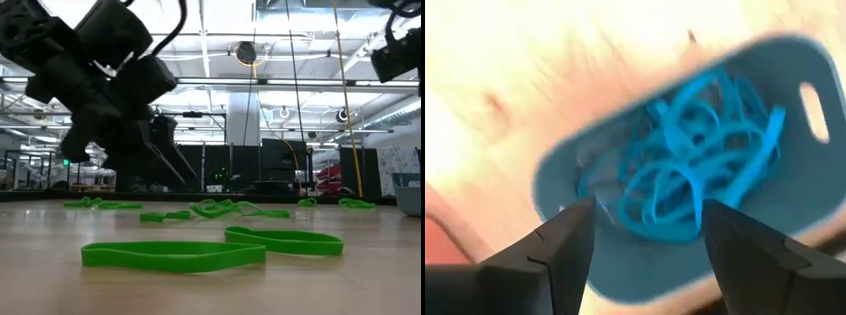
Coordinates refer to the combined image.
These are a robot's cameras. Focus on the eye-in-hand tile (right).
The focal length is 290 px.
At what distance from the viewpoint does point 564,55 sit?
0.173m

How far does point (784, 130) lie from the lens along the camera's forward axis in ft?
0.594

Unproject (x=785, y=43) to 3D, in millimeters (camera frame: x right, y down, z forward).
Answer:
(68, -52, 131)

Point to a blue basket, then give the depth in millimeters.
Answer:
(808,79), 142 millimeters

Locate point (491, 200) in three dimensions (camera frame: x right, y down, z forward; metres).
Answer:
(-0.102, 0.031, 0.195)

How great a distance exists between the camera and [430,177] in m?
0.186

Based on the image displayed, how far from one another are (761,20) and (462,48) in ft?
0.610

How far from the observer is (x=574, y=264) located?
0.073m

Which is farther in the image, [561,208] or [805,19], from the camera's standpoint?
[805,19]

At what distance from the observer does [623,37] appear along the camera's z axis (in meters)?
0.174

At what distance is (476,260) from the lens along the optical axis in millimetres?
208

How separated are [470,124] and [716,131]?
0.508 feet

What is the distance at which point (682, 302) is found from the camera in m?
0.239

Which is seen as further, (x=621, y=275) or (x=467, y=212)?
(x=467, y=212)

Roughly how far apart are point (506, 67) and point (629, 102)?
8.0 cm

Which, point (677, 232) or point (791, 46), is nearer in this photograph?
point (791, 46)

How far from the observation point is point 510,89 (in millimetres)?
176

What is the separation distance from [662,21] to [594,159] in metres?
0.098
